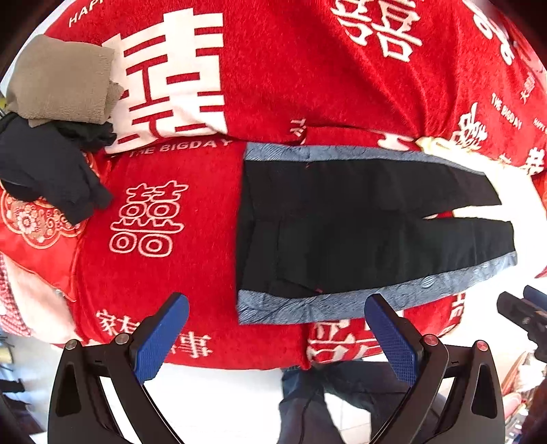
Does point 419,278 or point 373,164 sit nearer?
point 419,278

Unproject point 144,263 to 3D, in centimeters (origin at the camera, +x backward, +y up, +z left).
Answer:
(-35.0, -6.0, 25.0)

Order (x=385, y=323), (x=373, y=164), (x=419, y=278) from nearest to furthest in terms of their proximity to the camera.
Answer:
(x=385, y=323) < (x=419, y=278) < (x=373, y=164)

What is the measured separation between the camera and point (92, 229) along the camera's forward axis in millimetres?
368

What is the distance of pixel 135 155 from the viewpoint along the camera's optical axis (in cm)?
46.4

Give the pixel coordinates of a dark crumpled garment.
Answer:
(47, 170)

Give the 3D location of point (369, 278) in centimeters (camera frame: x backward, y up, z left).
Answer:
(-32.9, -8.0, -16.3)

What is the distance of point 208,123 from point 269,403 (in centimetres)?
104.6

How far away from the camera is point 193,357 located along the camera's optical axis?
33.1cm

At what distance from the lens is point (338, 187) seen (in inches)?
15.98

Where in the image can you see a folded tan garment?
[61,79]

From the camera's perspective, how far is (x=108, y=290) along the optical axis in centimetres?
32.9

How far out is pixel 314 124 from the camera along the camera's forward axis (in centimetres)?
47.1

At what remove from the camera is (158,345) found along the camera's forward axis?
79 mm

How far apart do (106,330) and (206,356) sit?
24.8 centimetres

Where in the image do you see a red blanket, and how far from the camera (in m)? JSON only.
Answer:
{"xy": [204, 239], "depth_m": 0.370}

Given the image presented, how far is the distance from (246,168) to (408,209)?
35.2cm

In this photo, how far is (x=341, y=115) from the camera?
435mm

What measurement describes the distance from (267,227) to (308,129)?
283 millimetres

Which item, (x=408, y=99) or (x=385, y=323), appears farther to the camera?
(x=408, y=99)
